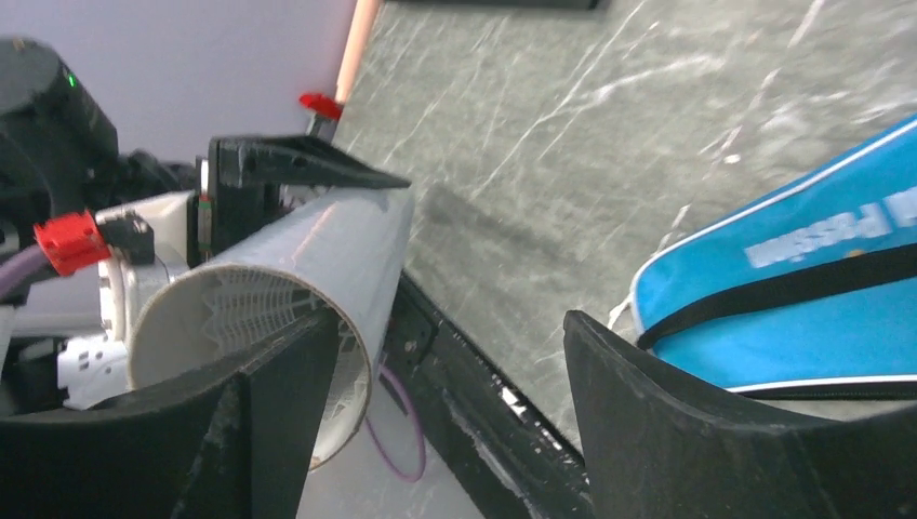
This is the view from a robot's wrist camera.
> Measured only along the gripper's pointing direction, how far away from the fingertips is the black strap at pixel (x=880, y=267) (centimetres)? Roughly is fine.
Approximately 8 cm
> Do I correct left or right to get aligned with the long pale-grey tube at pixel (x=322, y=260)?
Left
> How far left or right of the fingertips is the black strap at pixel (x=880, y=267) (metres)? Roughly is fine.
0.23 m right
